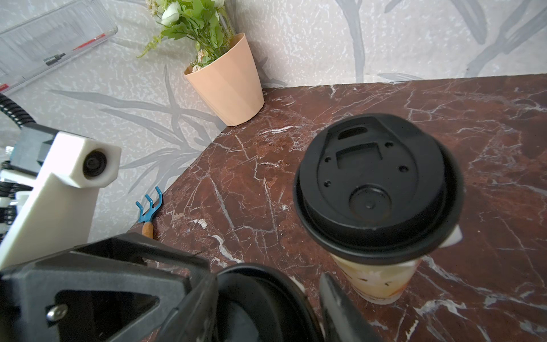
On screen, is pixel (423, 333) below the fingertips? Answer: Yes.
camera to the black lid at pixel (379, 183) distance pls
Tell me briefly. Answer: 9.9 centimeters from the camera.
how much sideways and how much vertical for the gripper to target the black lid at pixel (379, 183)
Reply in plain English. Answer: Needs 5.7 centimeters to the right and 3.9 centimeters up to point at the black lid at pixel (379, 183).
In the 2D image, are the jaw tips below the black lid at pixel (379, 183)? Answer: Yes.
